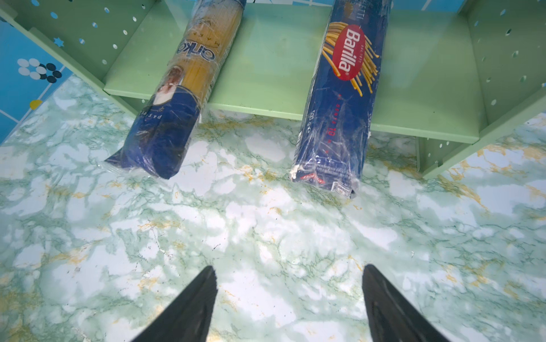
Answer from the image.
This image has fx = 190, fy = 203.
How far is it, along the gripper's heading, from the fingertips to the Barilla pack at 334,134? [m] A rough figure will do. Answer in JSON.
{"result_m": 0.10}

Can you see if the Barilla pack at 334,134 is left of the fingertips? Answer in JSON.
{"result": false}

